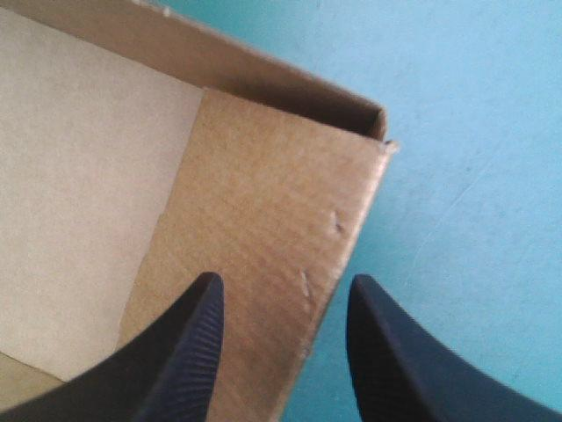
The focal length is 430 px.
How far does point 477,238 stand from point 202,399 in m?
0.173

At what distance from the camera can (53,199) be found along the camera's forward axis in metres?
0.239

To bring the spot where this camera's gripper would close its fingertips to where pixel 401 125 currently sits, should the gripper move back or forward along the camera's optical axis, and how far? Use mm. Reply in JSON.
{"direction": "forward", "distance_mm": 99}

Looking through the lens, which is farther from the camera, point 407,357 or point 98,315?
point 98,315

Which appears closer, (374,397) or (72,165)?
(374,397)

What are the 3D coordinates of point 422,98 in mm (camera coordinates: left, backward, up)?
(-72, -219, 47)

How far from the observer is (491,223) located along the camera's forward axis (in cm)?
22.2

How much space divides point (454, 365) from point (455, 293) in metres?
0.162

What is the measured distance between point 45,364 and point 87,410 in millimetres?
222

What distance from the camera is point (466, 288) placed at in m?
0.225

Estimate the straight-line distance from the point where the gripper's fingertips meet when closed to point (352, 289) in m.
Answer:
0.022

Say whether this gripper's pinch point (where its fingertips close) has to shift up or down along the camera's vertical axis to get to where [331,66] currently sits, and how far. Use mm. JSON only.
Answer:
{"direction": "up", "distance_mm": 96}

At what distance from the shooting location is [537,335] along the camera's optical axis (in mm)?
224

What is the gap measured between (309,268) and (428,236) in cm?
12.6

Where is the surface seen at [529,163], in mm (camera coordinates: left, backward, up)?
(-124, -218, 14)

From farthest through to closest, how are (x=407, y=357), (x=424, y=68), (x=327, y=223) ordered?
(x=424, y=68) > (x=327, y=223) > (x=407, y=357)

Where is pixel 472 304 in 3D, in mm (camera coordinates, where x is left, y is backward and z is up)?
(-99, -225, -59)

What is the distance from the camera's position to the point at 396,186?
224mm

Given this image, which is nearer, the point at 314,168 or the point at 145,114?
the point at 314,168

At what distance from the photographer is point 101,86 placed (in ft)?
0.759

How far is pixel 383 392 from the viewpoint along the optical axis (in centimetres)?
8.6

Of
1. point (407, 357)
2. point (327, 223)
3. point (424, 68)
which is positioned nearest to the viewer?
point (407, 357)

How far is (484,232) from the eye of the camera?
0.222m

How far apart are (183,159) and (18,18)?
11.8cm

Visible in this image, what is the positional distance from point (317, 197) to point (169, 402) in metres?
0.068

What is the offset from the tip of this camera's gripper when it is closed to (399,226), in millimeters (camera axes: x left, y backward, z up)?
(-60, -103, 14)

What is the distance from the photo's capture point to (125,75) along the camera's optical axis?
23.0cm
